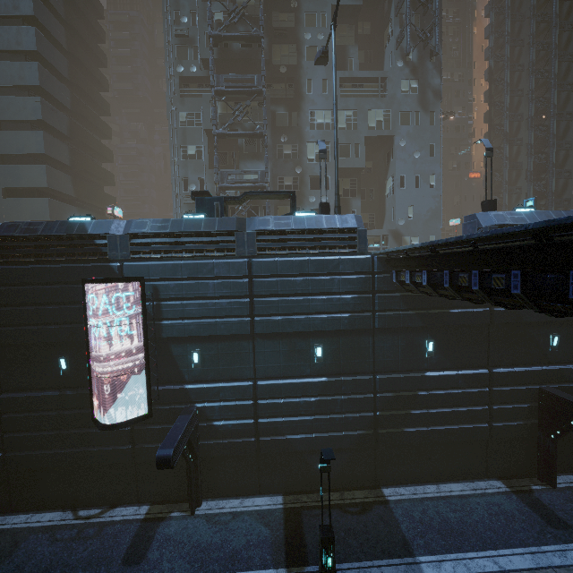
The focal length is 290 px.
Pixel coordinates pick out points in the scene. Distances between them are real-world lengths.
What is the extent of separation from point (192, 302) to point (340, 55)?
2979 centimetres

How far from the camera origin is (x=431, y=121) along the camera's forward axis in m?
28.1

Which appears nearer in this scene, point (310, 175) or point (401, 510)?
point (401, 510)

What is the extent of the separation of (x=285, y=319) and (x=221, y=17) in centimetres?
2983

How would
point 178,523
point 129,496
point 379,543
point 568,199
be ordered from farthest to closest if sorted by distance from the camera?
point 568,199, point 129,496, point 178,523, point 379,543

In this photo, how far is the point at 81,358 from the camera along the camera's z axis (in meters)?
13.7

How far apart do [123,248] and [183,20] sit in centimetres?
2584

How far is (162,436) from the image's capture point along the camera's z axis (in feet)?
45.6

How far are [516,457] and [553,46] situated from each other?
3991cm

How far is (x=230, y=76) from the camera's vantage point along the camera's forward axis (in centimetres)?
2433

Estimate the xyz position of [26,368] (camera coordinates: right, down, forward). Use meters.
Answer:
(-12.32, 3.88, 13.57)

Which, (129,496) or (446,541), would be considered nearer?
(446,541)

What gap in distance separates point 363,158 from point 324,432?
80.4 feet

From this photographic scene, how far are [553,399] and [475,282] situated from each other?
1138cm

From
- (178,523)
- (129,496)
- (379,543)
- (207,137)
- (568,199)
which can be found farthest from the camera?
(568,199)

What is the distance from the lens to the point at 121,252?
13.6m

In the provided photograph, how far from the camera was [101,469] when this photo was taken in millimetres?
14039

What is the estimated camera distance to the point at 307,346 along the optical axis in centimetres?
1424

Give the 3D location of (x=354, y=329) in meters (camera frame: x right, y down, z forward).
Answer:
(3.34, 2.15, 14.16)

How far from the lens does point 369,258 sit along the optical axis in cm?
1395

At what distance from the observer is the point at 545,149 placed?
3338 cm

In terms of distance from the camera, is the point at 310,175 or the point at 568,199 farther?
the point at 568,199

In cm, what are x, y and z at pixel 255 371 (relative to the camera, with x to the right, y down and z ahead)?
(-155, 425, 1438)
